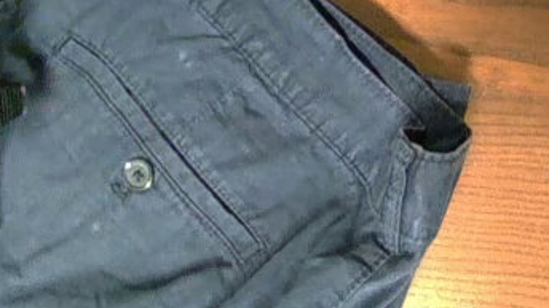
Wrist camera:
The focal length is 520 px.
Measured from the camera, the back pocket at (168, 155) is 25.8 cm away.
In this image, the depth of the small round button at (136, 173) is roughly 26.0 cm.
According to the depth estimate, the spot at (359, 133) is 24.1 cm from the camera.
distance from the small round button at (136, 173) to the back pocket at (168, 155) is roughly 1.8 cm
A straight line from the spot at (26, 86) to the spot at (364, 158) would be 16.8 cm long.
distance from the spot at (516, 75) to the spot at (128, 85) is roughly 19.1 cm
